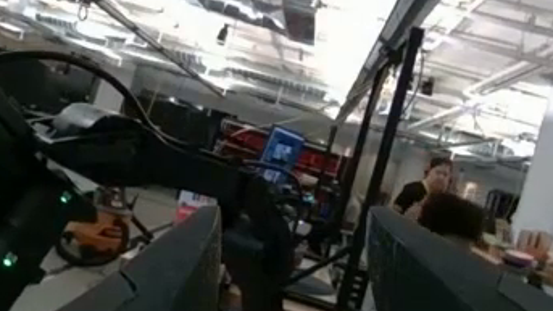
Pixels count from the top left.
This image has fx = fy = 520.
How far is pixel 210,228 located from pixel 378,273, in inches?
I'd say 1.2 in.
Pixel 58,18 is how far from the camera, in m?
The camera is 5.815 m from pixel 58,18.
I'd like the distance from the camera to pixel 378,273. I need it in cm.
Its depth is about 9.6 cm.
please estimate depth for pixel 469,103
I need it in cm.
Estimated at 564.2 cm.
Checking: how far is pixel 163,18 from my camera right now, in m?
Its depth is about 5.876 m.
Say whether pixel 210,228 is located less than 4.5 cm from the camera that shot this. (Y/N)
N.
